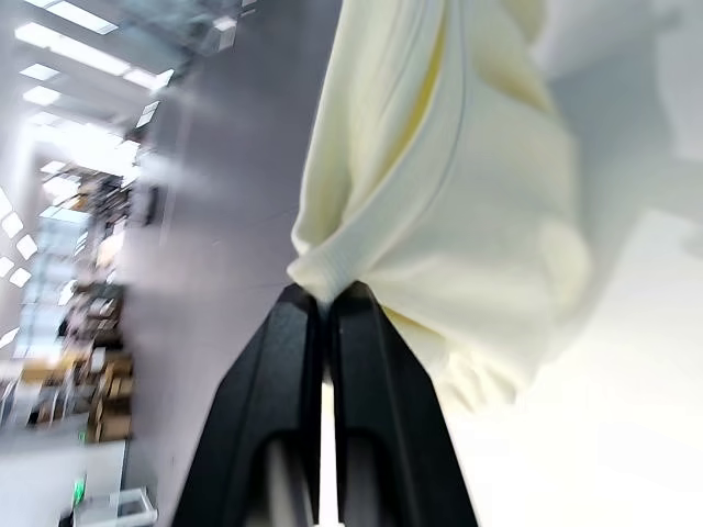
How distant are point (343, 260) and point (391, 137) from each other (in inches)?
1.56

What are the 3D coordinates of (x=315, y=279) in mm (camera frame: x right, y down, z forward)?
(-8, 1, 79)

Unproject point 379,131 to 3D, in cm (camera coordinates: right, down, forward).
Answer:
(0.8, -4.1, 9.4)

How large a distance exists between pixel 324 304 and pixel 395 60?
0.075 meters

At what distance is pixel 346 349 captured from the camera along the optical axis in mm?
64

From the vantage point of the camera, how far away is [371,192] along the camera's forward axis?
0.299 feet

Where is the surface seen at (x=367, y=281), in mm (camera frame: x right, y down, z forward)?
(5, 1, 94)

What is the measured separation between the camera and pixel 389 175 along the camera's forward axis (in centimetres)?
9.3

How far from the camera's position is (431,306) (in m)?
0.118

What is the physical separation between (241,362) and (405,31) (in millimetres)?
101

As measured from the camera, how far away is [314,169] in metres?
0.103

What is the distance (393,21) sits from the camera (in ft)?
0.315

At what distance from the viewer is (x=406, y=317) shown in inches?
4.50

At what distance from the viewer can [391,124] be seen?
0.094 m

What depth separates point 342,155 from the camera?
0.100 metres
